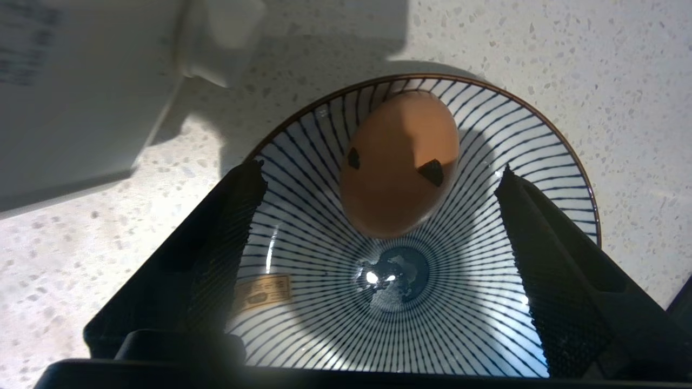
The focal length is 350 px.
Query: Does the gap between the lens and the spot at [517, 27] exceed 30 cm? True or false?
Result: False.
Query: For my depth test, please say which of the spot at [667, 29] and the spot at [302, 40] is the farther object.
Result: The spot at [667, 29].
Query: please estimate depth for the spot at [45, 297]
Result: Approx. 15.6 cm.
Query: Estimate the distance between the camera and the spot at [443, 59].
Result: Approx. 16.4 cm.
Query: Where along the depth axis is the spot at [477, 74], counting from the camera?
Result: Approx. 16.8 cm.
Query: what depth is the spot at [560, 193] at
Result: Approx. 16.6 cm.
